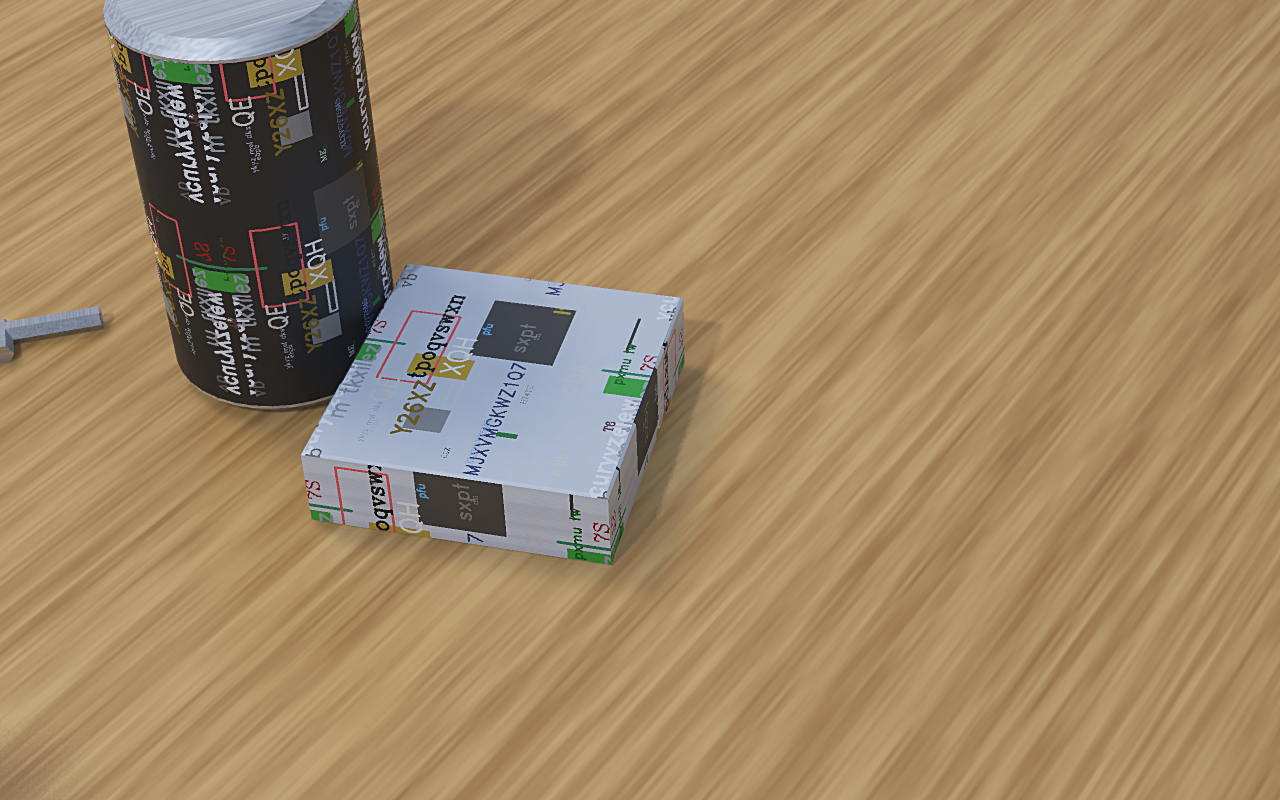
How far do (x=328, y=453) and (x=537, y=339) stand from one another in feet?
0.234

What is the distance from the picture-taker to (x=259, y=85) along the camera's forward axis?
53.0 cm

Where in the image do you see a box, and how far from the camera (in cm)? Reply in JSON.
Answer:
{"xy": [499, 413], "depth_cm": 55.9}

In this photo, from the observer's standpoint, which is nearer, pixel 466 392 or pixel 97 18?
pixel 466 392

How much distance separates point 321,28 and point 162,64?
0.041 meters

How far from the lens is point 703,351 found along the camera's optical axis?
618 millimetres

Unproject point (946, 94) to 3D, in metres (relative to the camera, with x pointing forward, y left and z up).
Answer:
(0.726, -0.107, 0.107)

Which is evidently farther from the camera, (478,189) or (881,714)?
(478,189)

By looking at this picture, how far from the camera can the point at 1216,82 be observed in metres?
0.727

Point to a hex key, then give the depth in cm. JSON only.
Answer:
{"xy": [46, 328], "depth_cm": 62.7}

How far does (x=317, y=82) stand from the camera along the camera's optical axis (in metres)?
0.540

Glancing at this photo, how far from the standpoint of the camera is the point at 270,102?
534 millimetres

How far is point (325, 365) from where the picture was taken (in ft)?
1.940

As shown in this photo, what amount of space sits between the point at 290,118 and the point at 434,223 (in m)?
0.136

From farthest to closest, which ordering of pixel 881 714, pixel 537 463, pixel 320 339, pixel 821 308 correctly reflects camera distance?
1. pixel 821 308
2. pixel 320 339
3. pixel 537 463
4. pixel 881 714

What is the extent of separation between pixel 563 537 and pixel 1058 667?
131 millimetres

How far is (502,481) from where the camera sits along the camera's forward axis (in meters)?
0.539

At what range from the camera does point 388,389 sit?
568 mm

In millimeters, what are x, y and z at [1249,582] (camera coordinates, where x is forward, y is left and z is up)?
(538, -158, -47)
